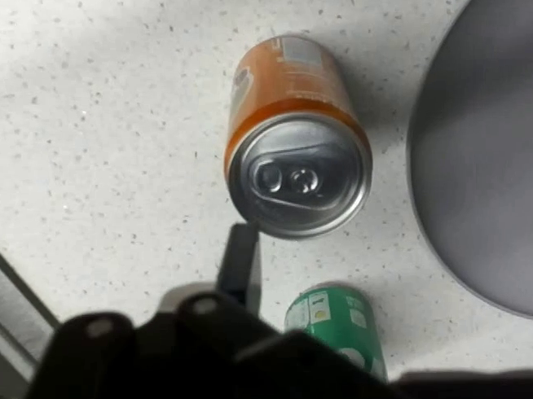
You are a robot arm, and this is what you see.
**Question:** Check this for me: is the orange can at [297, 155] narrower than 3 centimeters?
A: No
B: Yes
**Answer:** A

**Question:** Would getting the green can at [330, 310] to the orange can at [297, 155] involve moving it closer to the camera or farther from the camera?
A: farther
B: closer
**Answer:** B

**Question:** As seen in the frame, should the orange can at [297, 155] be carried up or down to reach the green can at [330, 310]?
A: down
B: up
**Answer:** A

